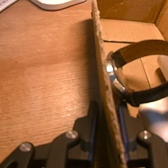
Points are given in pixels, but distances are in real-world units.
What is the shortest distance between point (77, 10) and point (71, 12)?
0.013m

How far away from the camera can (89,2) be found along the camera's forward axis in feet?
0.818

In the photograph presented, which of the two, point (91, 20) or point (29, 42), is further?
point (91, 20)

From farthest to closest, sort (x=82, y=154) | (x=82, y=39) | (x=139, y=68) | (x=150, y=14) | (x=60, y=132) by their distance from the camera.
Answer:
1. (x=150, y=14)
2. (x=82, y=39)
3. (x=139, y=68)
4. (x=60, y=132)
5. (x=82, y=154)

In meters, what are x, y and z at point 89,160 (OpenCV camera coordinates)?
(0.002, 0.038, 0.069)

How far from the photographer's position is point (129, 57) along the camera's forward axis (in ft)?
0.442

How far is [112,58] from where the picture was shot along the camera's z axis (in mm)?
130

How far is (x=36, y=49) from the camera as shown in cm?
17.1

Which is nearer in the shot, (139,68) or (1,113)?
(1,113)

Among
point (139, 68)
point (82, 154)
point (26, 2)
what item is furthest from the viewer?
point (26, 2)

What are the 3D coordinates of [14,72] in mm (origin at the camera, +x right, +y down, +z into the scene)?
(-75, -11, 149)

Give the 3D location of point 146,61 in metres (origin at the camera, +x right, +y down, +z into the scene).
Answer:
(0.077, -0.027, 0.175)

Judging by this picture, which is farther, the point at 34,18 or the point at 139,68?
the point at 34,18

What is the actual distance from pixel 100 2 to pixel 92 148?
19.3 cm

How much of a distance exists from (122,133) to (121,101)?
0.030m

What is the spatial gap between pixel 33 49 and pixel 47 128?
0.313 ft

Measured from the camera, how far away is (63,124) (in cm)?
12.7

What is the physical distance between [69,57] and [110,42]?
60 millimetres

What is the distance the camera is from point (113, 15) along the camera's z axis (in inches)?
8.39

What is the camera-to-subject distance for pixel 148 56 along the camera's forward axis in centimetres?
18.0

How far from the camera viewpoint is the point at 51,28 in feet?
0.640

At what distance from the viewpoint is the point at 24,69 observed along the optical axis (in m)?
0.153

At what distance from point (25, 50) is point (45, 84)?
0.178 feet
